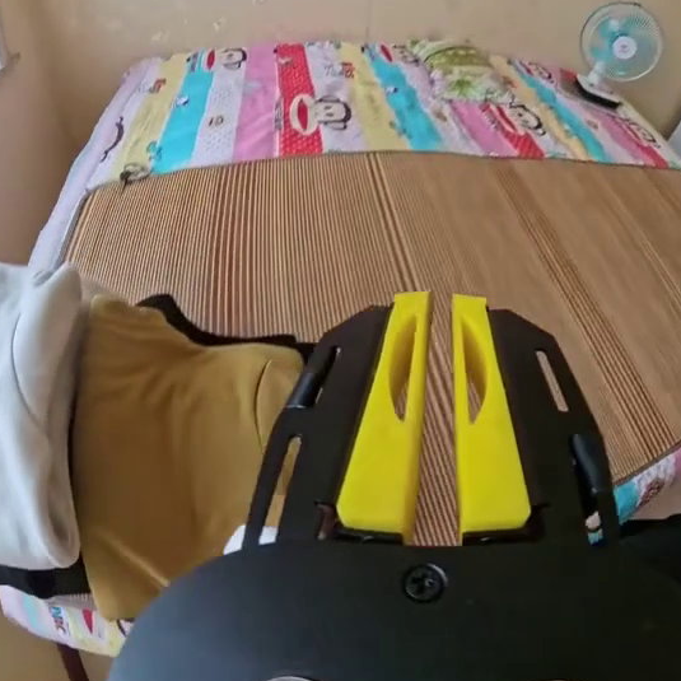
Give me the range from the camera to point x=642, y=409. Report lengths in cm.

Looks like 46.4 centimeters.

depth from camera for point x=517, y=111
Report lengths in cm.

Roughly 87.6 centimeters.

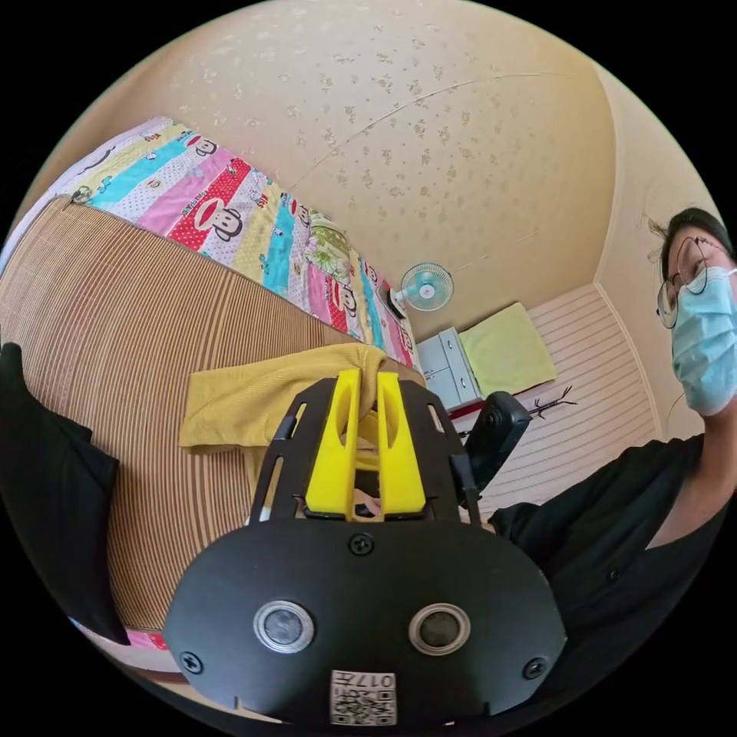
Give me the range from the camera to point x=259, y=229. Report lengths in cm.

Looks like 58.8 centimeters.

depth from camera for point x=195, y=294
Report lengths in cm.

Roughly 36.3 centimeters.

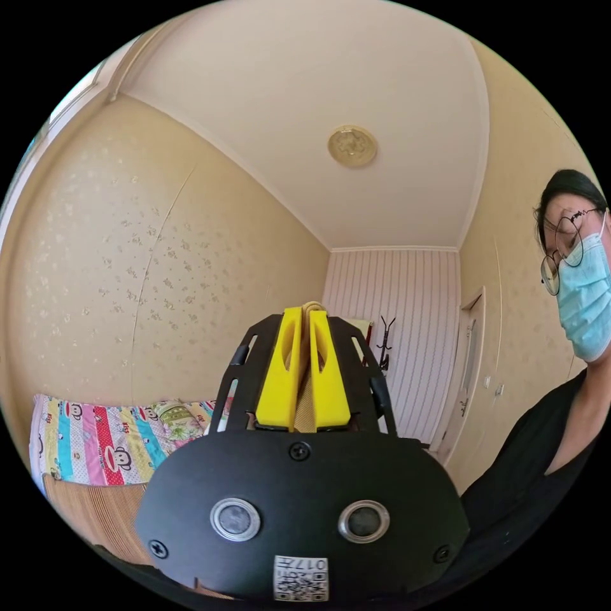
Give me the range from the camera to point x=279, y=303. Report lengths in cm.

Looks like 214.3 centimeters.

depth from camera for point x=312, y=275
Report lengths in cm.

Roughly 268.7 centimeters.

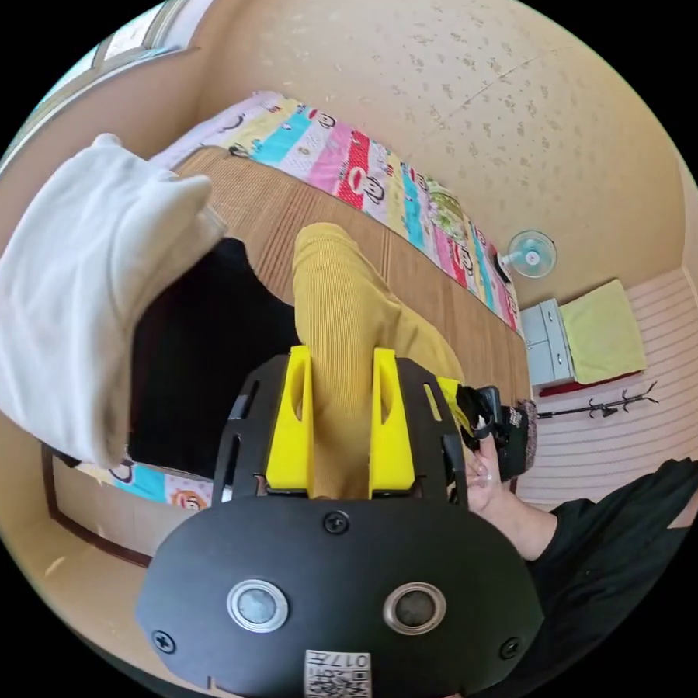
Give me the range from the camera to point x=334, y=200. Report lengths in cm.

Looks like 58.4 centimeters.

depth from camera for point x=381, y=211
Report lengths in cm.

Roughly 69.2 centimeters.

